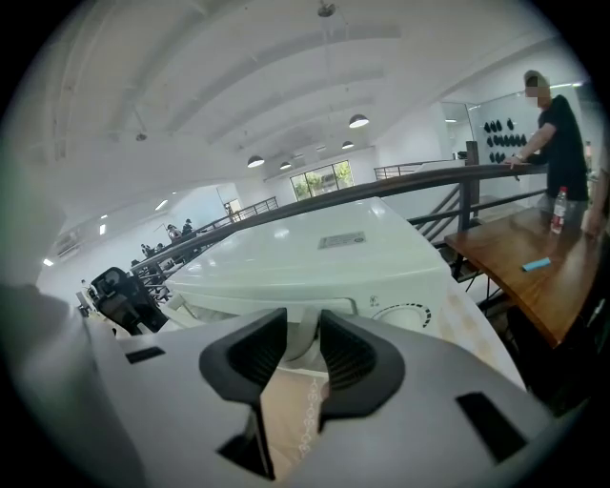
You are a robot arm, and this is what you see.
Q1. Camera distance of the spot at pixel (226, 140)? Tell me briefly.
A1. About 3760 millimeters.

Q2. From this vantage point, how far off is the control dial at (412, 312)? Tell me briefly.
A2. 98 millimeters.

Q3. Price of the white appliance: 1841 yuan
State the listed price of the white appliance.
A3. The white appliance is listed at 1841 yuan.

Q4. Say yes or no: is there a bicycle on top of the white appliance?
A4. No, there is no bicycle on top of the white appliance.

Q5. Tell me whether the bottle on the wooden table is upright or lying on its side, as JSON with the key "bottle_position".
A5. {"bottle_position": "upright"}

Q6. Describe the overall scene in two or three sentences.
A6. A gripper with two black fingers is in front of a white appliance with a round dial, in a bright room with a white ceiling and hanging lamps. To the right, a person in a dark top stands by a railing near a wooden table holding a bottle and a small blue object. More railings and a window can be seen in the background.

